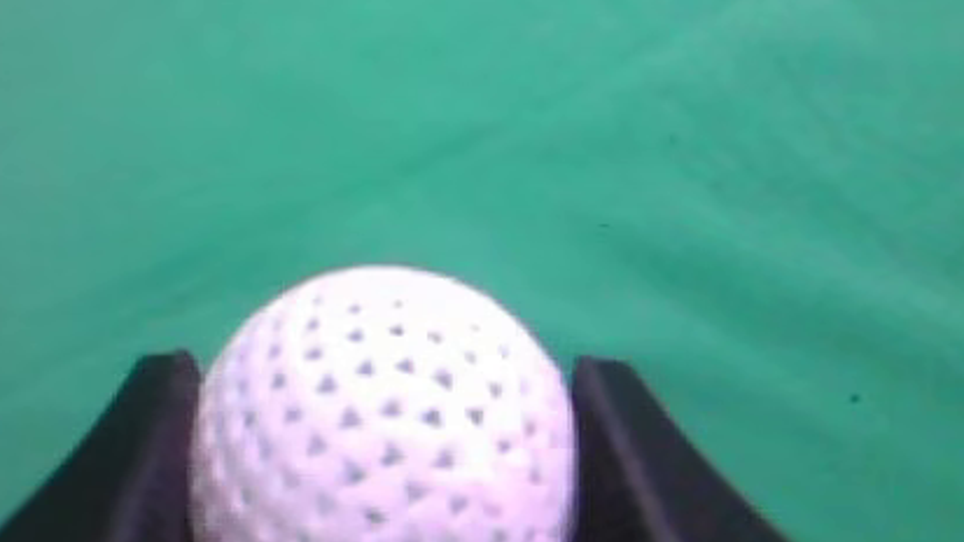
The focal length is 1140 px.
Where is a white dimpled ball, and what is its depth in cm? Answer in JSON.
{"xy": [383, 445], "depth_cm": 10.0}
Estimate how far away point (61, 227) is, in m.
0.326
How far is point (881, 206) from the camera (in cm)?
30.3
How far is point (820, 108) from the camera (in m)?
0.307
